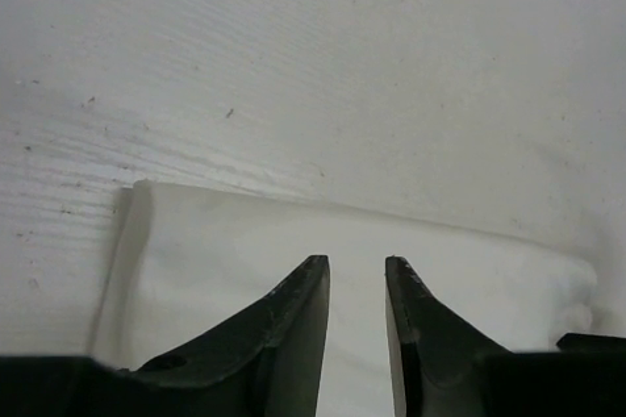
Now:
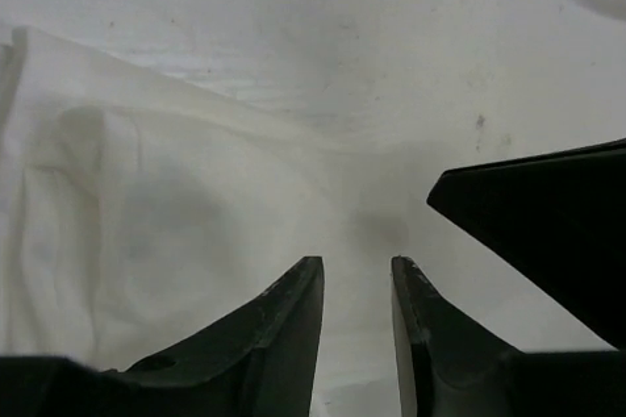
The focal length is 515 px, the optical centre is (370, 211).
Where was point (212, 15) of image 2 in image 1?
[449, 195]
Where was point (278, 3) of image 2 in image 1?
[481, 194]
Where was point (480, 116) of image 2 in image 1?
[581, 299]
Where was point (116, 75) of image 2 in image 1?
[399, 221]
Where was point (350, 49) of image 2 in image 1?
[513, 232]
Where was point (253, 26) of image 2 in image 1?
[466, 207]
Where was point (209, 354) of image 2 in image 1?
on the gripper
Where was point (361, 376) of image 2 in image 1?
out of view
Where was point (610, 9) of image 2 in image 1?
out of view
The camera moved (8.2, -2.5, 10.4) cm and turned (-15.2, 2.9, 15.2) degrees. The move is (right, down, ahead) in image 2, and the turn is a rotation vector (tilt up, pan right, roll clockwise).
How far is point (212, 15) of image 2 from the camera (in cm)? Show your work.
In image 1: (449, 195)
Lens distortion: small
Without the rotation = (449, 195) rotated by (15.2, -2.9, -15.2) degrees = (400, 38)
Disparity in x = 400 - 212 = 188 px
Pixels from centre = 400 - 370 = 30 px
Depth = (focal length · move right - pixels from centre · move ahead) / disparity = (515 · 8.2 - 30 · 10.4) / 188 = (4223 - 312) / 188 = 3911 / 188 = 20.8 cm
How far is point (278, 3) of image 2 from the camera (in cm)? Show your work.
In image 1: (481, 194)
Lens distortion: small
Without the rotation = (481, 194) rotated by (15.2, -2.9, -15.2) degrees = (432, 28)
Disparity in x = 432 - 278 = 154 px
Pixels from centre = 432 - 370 = 62 px
Depth = (focal length · move right - pixels from centre · move ahead) / disparity = (515 · 8.2 - 62 · 10.4) / 154 = (4223 - 644.8) / 154 = 3578.2 / 154 = 23.2 cm
